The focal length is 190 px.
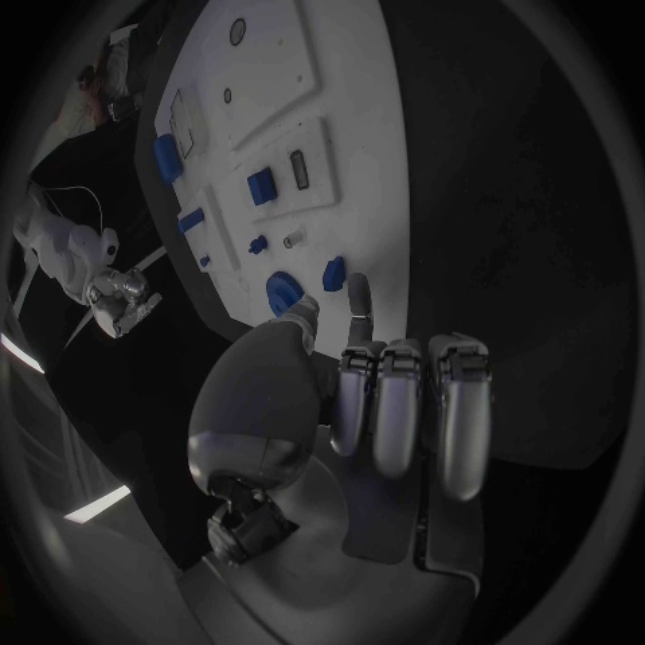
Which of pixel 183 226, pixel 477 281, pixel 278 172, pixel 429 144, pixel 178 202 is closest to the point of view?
pixel 429 144

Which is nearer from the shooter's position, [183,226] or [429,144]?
[429,144]

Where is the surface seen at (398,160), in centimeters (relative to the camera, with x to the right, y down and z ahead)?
(4.4, -7.9, 8.9)

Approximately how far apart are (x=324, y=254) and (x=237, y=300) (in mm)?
238

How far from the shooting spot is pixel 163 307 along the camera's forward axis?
1.11 m

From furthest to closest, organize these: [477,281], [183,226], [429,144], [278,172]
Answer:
[183,226], [278,172], [477,281], [429,144]

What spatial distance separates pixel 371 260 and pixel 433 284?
5.1 centimetres

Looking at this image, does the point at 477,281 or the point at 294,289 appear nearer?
the point at 477,281

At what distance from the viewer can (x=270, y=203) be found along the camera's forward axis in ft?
0.50

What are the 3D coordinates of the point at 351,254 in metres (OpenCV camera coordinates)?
(0.021, -0.046, 0.148)

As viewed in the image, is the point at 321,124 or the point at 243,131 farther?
the point at 243,131

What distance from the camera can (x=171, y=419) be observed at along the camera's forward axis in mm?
923

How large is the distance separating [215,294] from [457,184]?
0.47m

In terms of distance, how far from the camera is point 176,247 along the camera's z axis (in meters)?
0.41

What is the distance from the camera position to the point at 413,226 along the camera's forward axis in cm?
11.2

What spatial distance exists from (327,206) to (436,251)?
0.09 m

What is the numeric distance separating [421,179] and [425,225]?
0.03 m

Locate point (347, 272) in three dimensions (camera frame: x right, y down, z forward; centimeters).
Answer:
(1.9, -3.7, 16.0)

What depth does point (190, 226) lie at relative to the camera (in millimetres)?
198

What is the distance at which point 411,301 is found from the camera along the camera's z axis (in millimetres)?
145

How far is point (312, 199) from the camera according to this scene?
0.13m

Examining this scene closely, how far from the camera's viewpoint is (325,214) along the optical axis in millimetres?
139

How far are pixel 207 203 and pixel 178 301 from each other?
5.015 ft
